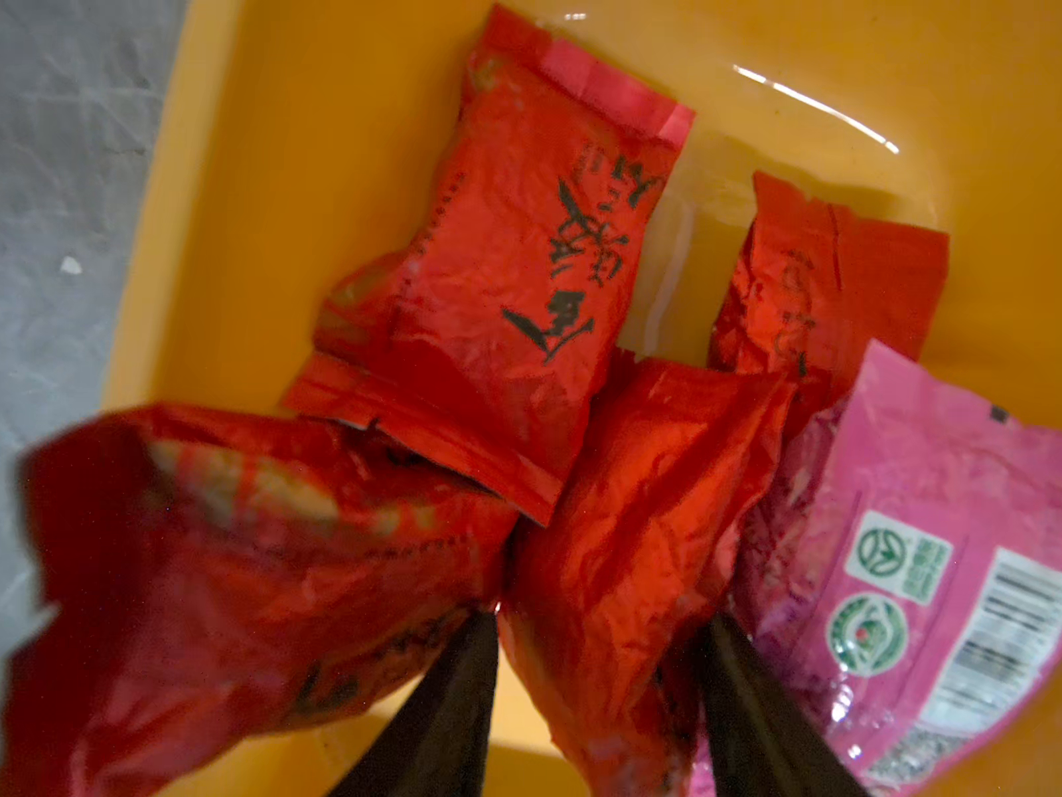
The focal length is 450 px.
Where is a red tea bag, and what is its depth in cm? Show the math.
Pixel: (837, 280)
Endpoints: (729, 289), (919, 353)
Span in the image = √((919 - 729)² + (353 - 289)²) = 200 px
True span ≈ 4.3 cm
Depth = focal length · true span / span in the image = 450 · 4.3 / 200 = 9.7 cm
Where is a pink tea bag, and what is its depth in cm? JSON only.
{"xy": [930, 532], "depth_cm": 8.1}
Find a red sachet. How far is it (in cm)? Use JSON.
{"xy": [466, 336], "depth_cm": 8.2}
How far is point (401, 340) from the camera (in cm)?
8.0
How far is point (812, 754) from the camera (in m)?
0.060
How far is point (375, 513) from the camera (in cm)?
6.7
